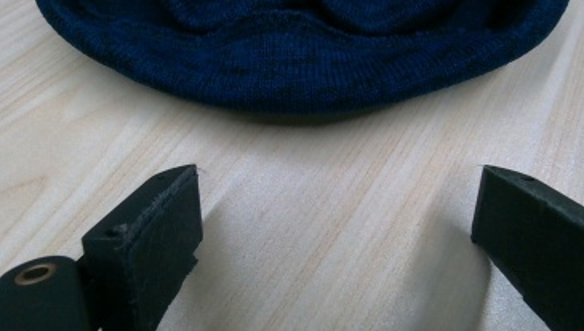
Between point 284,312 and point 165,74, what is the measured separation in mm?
80

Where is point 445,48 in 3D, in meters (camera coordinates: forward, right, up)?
(0.114, 0.052, 0.039)

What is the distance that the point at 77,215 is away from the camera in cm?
11.2

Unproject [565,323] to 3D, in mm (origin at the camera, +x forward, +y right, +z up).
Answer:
(64, 52, -30)

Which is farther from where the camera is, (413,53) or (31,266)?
(413,53)

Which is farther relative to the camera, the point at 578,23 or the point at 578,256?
the point at 578,23

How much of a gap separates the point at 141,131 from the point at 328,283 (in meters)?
0.083

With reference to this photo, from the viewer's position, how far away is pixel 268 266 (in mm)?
103

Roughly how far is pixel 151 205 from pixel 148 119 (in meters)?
0.067

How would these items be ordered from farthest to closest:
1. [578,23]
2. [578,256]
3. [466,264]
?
1. [578,23]
2. [466,264]
3. [578,256]

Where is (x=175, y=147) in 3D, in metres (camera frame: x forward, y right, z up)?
(0.122, -0.040, 0.006)

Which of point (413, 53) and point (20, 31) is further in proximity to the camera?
point (20, 31)

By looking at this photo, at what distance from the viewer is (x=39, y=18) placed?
15.3 cm

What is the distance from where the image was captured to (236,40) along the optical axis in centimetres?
13.1

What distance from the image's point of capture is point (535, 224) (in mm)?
69

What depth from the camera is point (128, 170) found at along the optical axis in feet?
0.390

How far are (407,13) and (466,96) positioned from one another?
0.041 metres

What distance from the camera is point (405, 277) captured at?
0.328 feet

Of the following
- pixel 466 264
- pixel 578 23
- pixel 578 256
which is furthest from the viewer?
pixel 578 23

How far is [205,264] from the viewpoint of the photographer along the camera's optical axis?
0.340 feet

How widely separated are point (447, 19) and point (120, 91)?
0.135 m

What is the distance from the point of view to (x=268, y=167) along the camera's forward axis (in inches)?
4.64
